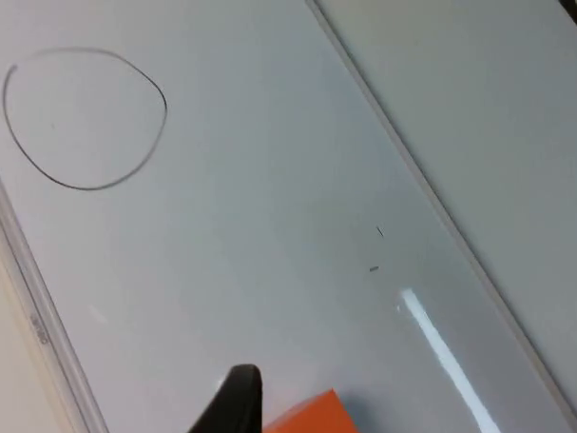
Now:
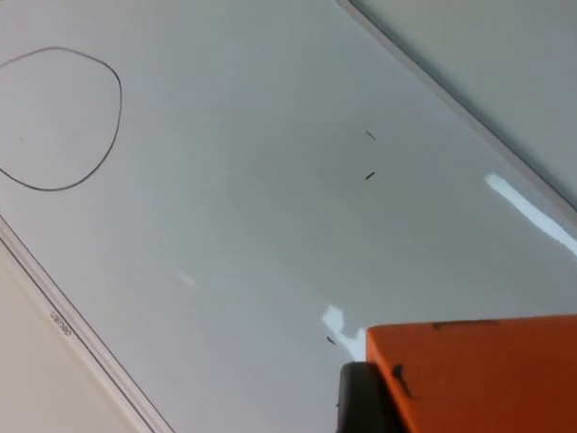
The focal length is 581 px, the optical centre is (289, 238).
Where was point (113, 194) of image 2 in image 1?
[138, 209]
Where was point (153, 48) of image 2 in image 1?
[202, 81]
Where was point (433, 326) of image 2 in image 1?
moved
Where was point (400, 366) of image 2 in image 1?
moved
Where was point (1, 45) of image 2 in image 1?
[52, 31]
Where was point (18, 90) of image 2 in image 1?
[60, 80]
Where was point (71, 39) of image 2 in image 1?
[124, 49]
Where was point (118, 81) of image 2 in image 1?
[163, 101]
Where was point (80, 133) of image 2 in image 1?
[116, 140]
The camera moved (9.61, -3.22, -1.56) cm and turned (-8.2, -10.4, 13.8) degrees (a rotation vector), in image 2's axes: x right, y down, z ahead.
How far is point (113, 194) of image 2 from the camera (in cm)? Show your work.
In image 1: (138, 209)
Lens distortion: small
Without the rotation = (138, 209) rotated by (8.2, 10.4, -13.8) degrees = (232, 151)
Parallax in x = 232 - 113 = 119 px
Pixels from centre = 232 - 289 = -57 px
Depth = (focal length · move right - pixels from centre · move ahead) / parallax = (581 · 9.61 - (-57) · (-1.56)) / 119 = (5583.41 - 88.92) / 119 = 5494.49 / 119 = 46.2 cm
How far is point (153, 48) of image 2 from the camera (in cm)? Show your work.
In image 1: (202, 81)
Lens distortion: small
Without the rotation = (202, 81) rotated by (8.2, 10.4, -13.8) degrees = (260, 6)
Parallax in x = 260 - 153 = 107 px
Pixels from centre = 260 - 289 = -29 px
Depth = (focal length · move right - pixels from centre · move ahead) / parallax = (581 · 9.61 - (-29) · (-1.56)) / 107 = (5583.41 - 45.24) / 107 = 5538.17 / 107 = 51.8 cm
